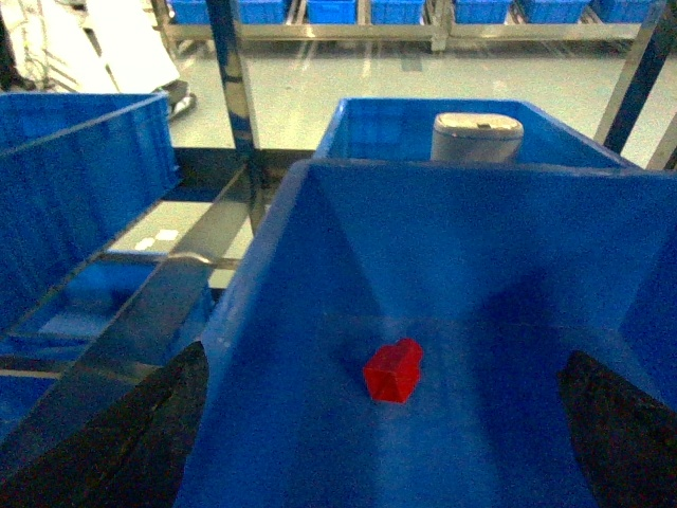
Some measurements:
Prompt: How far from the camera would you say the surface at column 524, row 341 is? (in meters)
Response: 0.421 meters

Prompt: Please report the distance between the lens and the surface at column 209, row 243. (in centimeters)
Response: 61.1 centimeters

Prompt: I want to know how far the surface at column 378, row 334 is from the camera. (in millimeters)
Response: 427 millimeters

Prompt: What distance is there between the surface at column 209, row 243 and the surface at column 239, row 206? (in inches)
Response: 6.0 inches

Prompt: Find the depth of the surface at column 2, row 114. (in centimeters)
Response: 78.0 centimeters

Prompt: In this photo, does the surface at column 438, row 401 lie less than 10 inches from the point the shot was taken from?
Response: no

